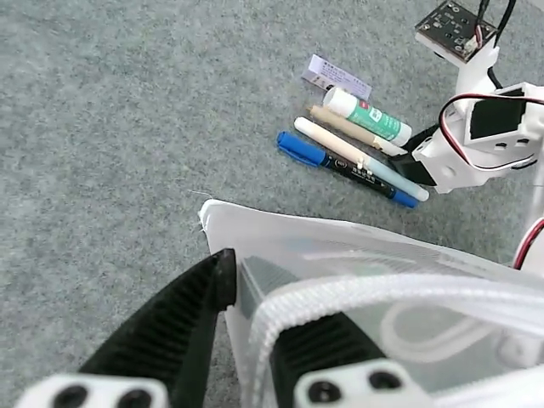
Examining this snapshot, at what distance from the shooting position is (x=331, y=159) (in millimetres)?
302

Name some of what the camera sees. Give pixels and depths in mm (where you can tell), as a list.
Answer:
- white pouch (357, 250)
- small purple block (336, 76): 310 mm

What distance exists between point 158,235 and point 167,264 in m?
0.021

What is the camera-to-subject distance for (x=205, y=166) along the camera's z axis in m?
0.272

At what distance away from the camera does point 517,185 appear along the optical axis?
14.58 inches

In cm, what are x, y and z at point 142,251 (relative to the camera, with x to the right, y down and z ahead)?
(-7.8, 3.4, 25.4)

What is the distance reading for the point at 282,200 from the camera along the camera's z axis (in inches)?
11.39

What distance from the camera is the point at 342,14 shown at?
31.8 centimetres

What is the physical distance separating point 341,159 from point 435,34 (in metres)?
0.107

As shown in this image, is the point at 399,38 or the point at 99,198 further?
the point at 399,38

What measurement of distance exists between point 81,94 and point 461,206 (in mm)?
318

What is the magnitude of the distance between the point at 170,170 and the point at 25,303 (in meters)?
0.118

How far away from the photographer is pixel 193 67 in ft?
0.901

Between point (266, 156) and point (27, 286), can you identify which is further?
point (266, 156)

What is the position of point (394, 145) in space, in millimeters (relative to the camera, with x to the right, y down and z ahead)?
(112, -46, 325)

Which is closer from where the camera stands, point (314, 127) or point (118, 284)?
point (118, 284)

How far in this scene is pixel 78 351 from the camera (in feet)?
0.780

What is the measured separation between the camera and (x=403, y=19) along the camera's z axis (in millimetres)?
337
